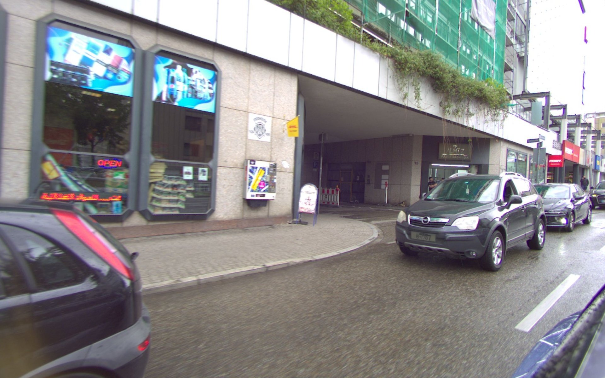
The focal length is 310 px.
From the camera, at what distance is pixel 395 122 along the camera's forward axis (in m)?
16.4

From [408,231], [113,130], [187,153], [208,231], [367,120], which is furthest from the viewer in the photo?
[367,120]

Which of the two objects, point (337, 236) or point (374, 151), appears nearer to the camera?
point (337, 236)

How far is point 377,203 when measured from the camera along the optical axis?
68.2ft

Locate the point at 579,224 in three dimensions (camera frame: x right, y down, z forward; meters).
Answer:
(9.51, 1.28, 10.56)

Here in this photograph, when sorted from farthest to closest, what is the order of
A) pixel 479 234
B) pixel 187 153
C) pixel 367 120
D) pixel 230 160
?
pixel 367 120 → pixel 187 153 → pixel 230 160 → pixel 479 234

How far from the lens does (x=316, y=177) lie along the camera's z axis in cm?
2510

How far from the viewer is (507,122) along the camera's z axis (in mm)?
18388

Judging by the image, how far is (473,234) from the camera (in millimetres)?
5144

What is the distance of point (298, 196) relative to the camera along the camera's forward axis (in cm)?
1009

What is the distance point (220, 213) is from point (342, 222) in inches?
174

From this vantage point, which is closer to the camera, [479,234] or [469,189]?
[479,234]

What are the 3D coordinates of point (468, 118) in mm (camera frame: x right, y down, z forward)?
(8392, -3148, 15409)

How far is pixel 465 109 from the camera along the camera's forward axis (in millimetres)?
15224

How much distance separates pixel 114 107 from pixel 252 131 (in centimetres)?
337

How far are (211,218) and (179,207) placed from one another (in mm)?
885

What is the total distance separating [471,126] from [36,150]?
16.5 metres

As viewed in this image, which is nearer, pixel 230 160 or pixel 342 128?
pixel 230 160

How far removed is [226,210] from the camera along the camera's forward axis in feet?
27.2

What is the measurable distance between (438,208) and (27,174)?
25.0ft

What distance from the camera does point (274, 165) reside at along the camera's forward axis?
876 centimetres

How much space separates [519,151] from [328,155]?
12588mm

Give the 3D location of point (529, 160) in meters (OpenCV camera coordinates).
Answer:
(15.82, -1.65, 21.38)
